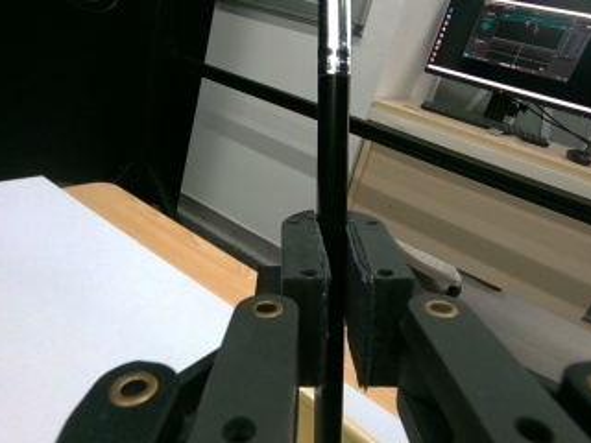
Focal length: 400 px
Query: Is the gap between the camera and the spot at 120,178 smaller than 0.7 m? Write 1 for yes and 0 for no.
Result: 0
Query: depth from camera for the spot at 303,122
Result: 144.9 cm from the camera.
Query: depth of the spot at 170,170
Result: Approximately 144.9 cm.
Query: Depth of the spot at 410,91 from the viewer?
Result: Estimated at 155.6 cm.
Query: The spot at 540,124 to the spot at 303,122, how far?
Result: About 106.5 cm.
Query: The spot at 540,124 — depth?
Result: It's roughly 172.4 cm from the lens.
